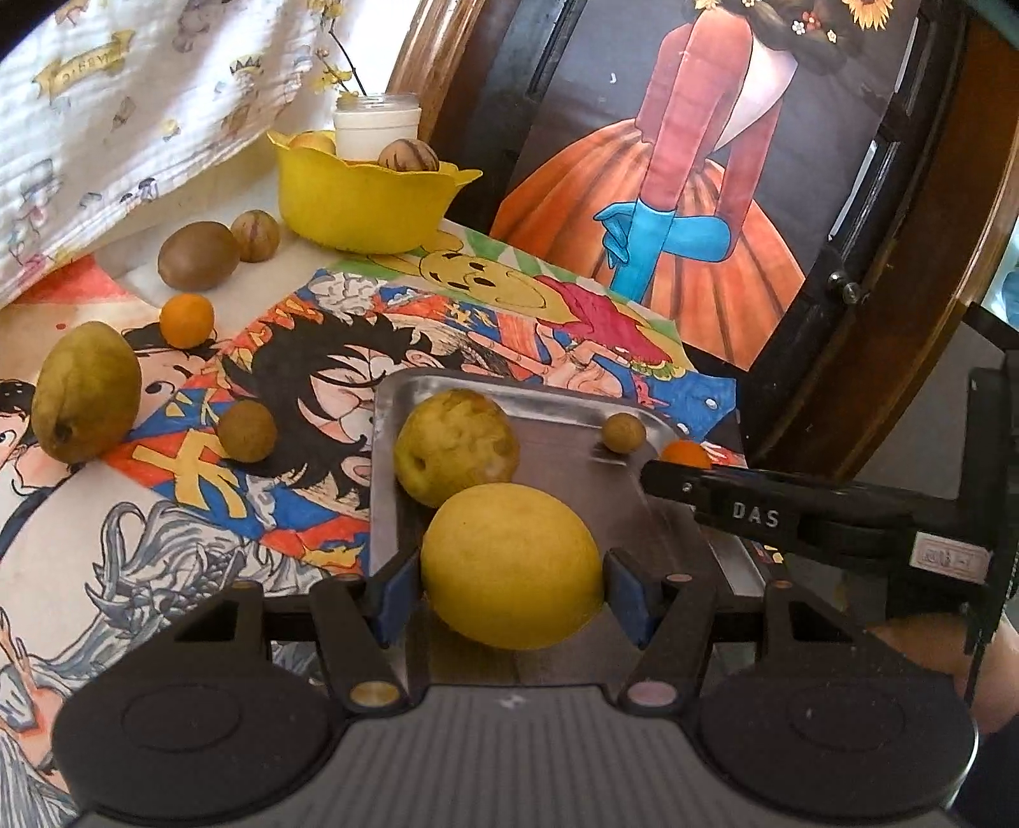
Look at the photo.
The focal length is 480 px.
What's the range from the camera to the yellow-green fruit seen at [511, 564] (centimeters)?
roughly 12.5 centimeters

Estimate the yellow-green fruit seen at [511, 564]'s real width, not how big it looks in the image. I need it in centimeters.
roughly 5.2 centimeters

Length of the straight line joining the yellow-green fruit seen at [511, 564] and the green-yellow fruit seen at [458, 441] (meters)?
roughly 0.070 meters

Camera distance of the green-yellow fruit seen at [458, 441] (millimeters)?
roughly 182 millimeters

